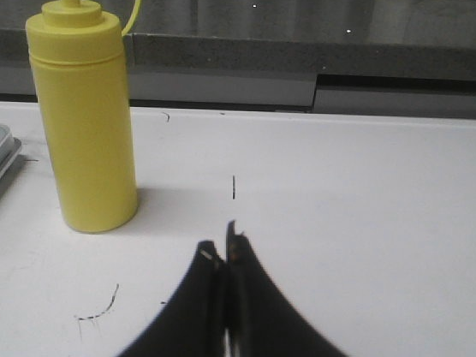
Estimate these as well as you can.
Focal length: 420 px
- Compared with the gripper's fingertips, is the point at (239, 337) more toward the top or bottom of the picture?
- bottom
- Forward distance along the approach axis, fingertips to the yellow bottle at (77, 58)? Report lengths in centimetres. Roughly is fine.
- 17 cm
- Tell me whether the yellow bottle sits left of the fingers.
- yes
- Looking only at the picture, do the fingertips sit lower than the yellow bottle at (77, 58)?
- yes
